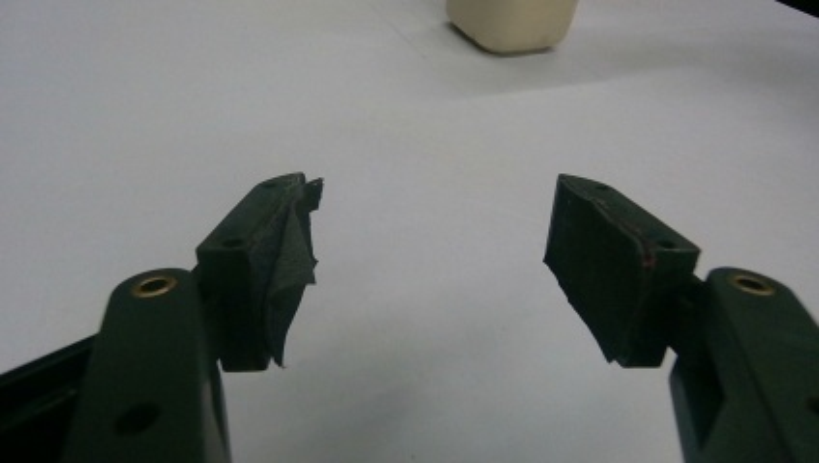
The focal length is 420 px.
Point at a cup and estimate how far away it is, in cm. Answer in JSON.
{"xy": [512, 22], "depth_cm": 29.4}
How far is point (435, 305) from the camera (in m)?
0.156
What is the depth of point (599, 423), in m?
0.133
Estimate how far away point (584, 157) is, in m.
0.237
